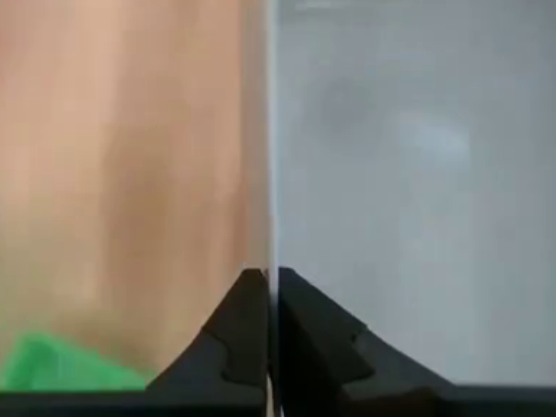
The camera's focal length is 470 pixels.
Find the real distance, not the image one, between the spot at pixel 42,294 and the spot at pixel 342,332. Roughly is fine. Tell me briefly. -> Somewhere around 26cm.
Looking from the camera, how much further away is the spot at pixel 142,173 than the spot at pixel 243,358? Roughly is fine. Tell me briefly. -> Estimated 25cm.
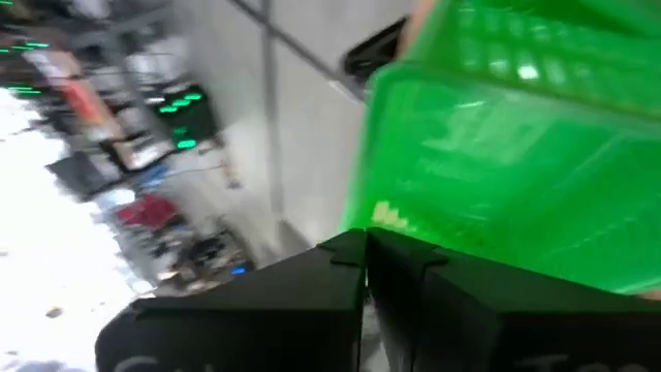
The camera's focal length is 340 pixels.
Find the real distance, not the image one, between the spot at pixel 65,296 and the spot at pixel 306,174. Roughly is fine. Tell me briefly. -> Somewhere around 298cm.
Looking from the camera, how much further away is the spot at pixel 18,246 than the spot at pixel 95,99? Roughly is fine. Tell me briefly. -> Estimated 43cm.
